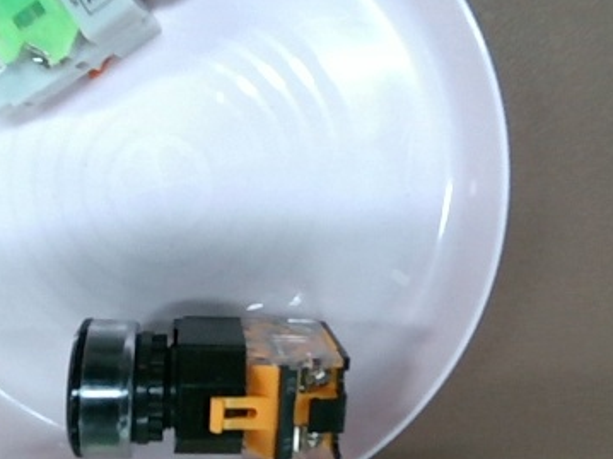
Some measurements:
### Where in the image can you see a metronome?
I can't see the metronome here.

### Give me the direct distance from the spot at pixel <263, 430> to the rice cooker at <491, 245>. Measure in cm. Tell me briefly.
There isn't a rice cooker in this view.

### Where in the image do you see a switch, and how far from the camera (in cm)?
<209, 386>, 15.8 cm

